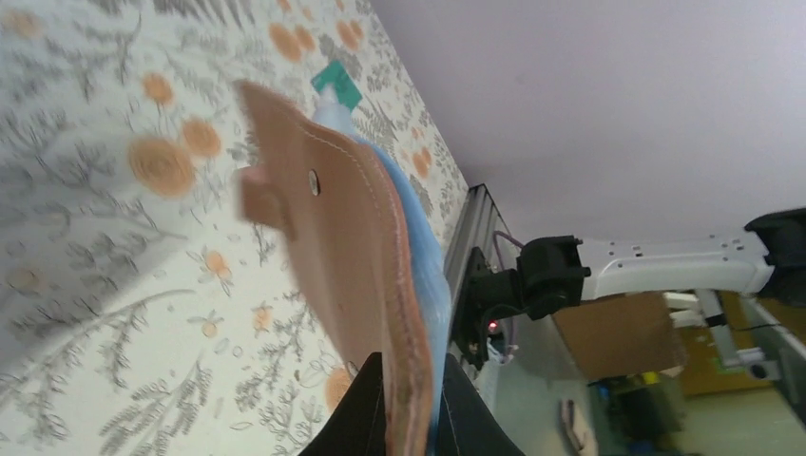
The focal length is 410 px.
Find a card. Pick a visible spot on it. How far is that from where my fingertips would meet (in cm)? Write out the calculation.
Where the fingertips would meet: at (412, 375), depth ≈ 9.5 cm
Card: at (334, 75), depth ≈ 46.4 cm
Ahead = object depth - fingertip depth = 46.4 - 9.5 = 36.9 cm
Right of the fingertips ≈ -8.2 cm
Down from the fingertips ≈ -20.5 cm
Straight-line distance = √(ahead² + right² + down²) = √(36.9² + (-8.2)² + (-20.5)²) = 43.0 cm
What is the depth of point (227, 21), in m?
0.343
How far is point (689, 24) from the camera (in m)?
0.616
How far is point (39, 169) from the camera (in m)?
0.194
